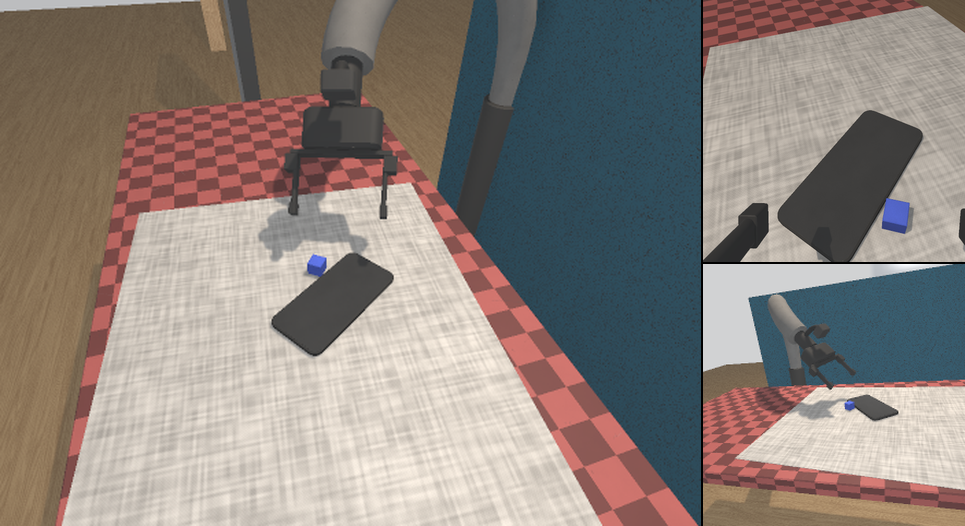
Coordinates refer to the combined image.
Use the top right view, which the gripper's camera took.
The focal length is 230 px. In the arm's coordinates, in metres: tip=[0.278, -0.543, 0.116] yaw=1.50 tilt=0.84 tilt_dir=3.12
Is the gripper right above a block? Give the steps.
Block: at (895, 215)
Where the gripper would land if lowered straight down: (867, 255)
Offset right in the image ≈ 0.023 m
Offset up in the image ≈ 0.025 m
Image right, in the arm's axes = (cos(yaw), sin(yaw)) = (cos(1.50), sin(1.50)) = (0.071, 0.997)
Image up, in the arm's axes = (-sin(yaw), cos(yaw)) = (-0.997, 0.071)
Move = offset right × image right + offset up × image up = 0.023 × (0.071, 0.997) + 0.025 × (-0.997, 0.071) = (-0.023, 0.025) m
New position = tip + move = (0.278, -0.543) + (-0.023, 0.025) = (0.255, -0.518) m
Length of the move = √((-0.023)² + 0.025²) = 0.034 m
Lined up (within 0.02 m)? 0.034 ≥ 0.02, so no
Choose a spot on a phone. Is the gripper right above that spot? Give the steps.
Phone: at (850, 185)
Where the gripper would land if lowered straight down: (867, 255)
Offset right in the image ≈ -0.015 m
Offset up in the image ≈ 0.057 m
Image right, in the arm's axes = (cos(yaw), sin(yaw)) = (cos(1.50), sin(1.50)) = (0.071, 0.997)
Image up, in the arm's axes = (-sin(yaw), cos(yaw)) = (-0.997, 0.071)
Move = offset right × image right + offset up × image up = -0.015 × (0.071, 0.997) + 0.057 × (-0.997, 0.071) = (-0.058, -0.011) m
New position = tip + move = (0.278, -0.543) + (-0.058, -0.011) = (0.220, -0.554) m
Length of the move = √((-0.058)² + (-0.011)²) = 0.059 m
Lined up (within 0.02 m)? 0.059 ≥ 0.02, so no
